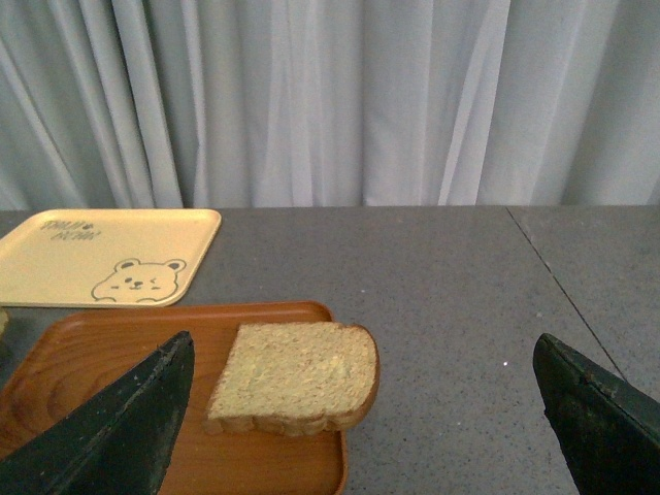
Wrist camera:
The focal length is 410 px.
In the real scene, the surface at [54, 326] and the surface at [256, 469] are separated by 28.7 cm, point to point.
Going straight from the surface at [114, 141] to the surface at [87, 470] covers 66.9 cm.
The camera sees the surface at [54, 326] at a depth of 44.4 cm.
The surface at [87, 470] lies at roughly 6.2 cm from the camera.
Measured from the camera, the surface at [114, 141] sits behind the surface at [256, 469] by 30.5 cm.
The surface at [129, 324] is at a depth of 45.9 cm.
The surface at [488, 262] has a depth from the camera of 55.3 cm.
